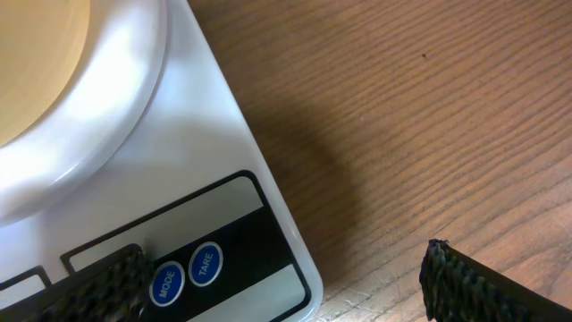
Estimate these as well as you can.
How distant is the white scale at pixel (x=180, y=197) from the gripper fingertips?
4.2 centimeters
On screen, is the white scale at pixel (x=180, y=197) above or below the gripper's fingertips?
above
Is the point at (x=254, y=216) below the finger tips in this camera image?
no
